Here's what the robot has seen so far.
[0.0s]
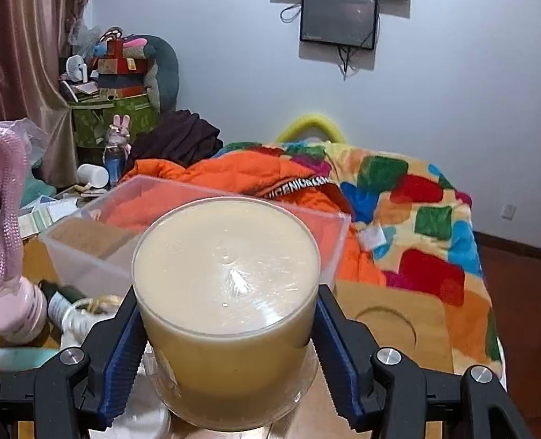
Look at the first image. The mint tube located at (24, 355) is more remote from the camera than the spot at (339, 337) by 12.2 centimeters.
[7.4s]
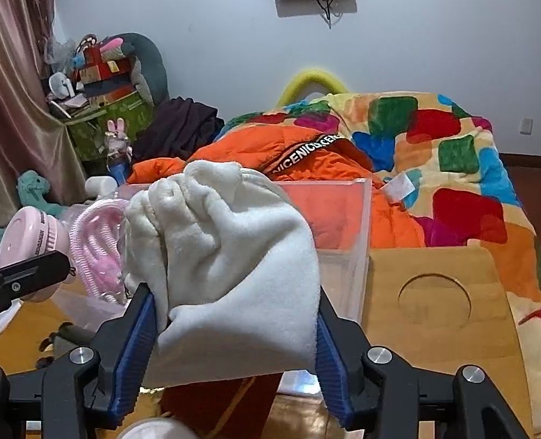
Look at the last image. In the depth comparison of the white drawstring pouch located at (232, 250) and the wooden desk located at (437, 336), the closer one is the white drawstring pouch.
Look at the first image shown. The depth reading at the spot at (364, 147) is 179.9 centimeters.
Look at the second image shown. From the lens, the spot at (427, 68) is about 149.0 centimeters away.
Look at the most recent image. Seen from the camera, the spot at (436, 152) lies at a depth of 69.0 centimeters.
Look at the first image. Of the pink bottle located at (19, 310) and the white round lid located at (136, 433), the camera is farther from the pink bottle.
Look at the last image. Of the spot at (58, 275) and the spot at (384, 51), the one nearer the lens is the spot at (58, 275).
